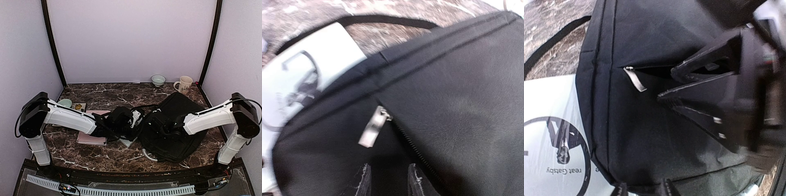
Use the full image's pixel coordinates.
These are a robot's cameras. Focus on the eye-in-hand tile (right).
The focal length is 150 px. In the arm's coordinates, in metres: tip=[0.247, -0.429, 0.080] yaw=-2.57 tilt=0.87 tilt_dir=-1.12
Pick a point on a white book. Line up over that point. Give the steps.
White book: at (544, 145)
Going straight down, the gripper lands at: (641, 184)
Gap right in the picture ≈ -0.101 m
Gap up in the picture ≈ 0.030 m
Picture right, in the arm's axes = (cos(yaw), sin(yaw)) = (cos(-2.57), sin(-2.57)) = (-0.841, -0.541)
Picture up, in the arm's axes = (-sin(yaw), cos(yaw)) = (0.541, -0.841)
Move = gap right × picture right + gap up × picture up = -0.101 × (-0.841, -0.541) + 0.030 × (0.541, -0.841) = (0.101, 0.029) m
Target = tip + move = (0.247, -0.429) + (0.101, 0.029) = (0.348, -0.400) m
Length of the move = √(0.101² + 0.029²) = 0.105 m
Already lined up (within 0.02 m)? 0.105 ≥ 0.02, so no
